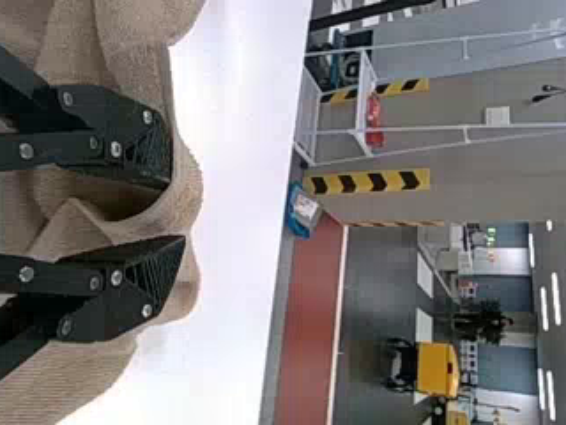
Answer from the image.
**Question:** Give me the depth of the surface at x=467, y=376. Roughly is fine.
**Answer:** 12.7 meters

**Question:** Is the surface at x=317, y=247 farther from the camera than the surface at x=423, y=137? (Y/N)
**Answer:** Y

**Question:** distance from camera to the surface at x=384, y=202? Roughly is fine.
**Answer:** 2.5 meters

